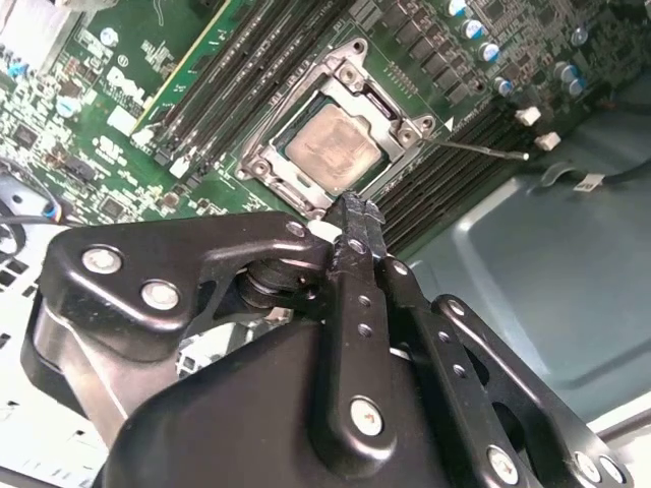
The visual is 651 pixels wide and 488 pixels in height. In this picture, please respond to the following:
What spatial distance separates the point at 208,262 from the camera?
0.09 meters

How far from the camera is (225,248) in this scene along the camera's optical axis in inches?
3.56

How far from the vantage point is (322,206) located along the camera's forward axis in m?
0.24

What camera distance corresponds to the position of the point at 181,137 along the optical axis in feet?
0.72

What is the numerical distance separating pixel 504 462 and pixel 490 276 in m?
0.16

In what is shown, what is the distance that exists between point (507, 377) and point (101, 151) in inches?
9.18

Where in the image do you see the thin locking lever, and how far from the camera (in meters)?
[477, 150], 0.231 meters

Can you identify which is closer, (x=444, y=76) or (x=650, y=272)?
(x=650, y=272)

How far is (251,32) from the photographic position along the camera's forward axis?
19.7 centimetres

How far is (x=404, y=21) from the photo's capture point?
0.639 feet

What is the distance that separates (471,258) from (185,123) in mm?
177

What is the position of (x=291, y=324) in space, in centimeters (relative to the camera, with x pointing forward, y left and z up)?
(8.6, 0.7, -1.8)

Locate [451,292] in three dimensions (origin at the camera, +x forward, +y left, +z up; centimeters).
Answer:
(22.6, -7.1, -2.8)

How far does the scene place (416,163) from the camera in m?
0.24

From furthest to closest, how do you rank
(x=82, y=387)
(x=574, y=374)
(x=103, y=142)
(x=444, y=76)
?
1. (x=103, y=142)
2. (x=444, y=76)
3. (x=574, y=374)
4. (x=82, y=387)

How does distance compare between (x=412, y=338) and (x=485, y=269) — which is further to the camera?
(x=485, y=269)

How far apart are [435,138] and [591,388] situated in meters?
0.14

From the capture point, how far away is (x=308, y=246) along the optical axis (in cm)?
11.0
